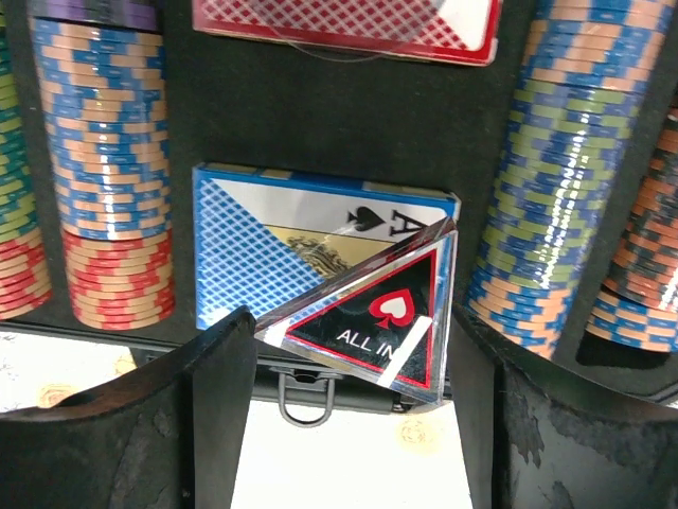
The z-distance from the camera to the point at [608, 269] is 0.170 m.
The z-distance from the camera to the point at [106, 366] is 0.268 m.
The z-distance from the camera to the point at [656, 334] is 0.163 m.
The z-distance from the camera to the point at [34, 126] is 0.162 m.
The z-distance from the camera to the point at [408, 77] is 0.147 m.
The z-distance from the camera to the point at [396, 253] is 0.138 m.
